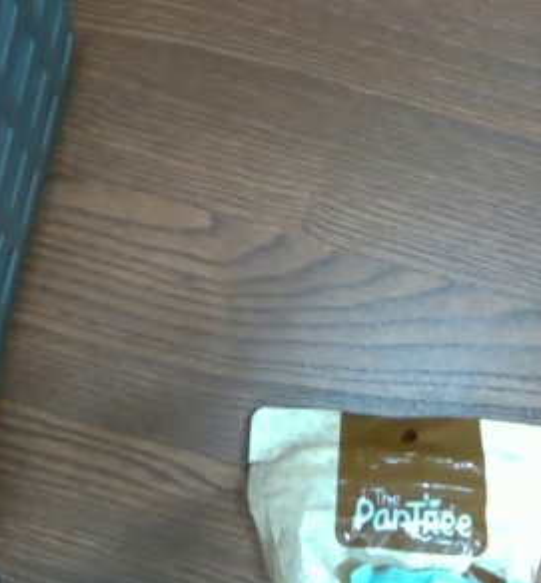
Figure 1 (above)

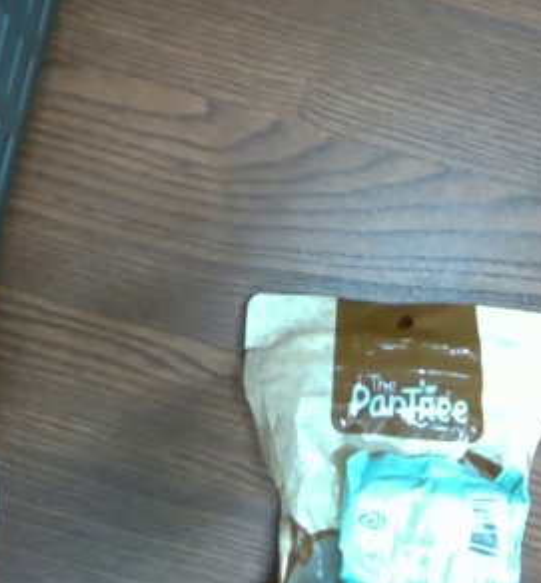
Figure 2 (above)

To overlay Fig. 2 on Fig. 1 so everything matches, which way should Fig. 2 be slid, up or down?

Down.

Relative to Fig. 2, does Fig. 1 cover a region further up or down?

Up.

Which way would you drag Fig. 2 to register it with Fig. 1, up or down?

Down.

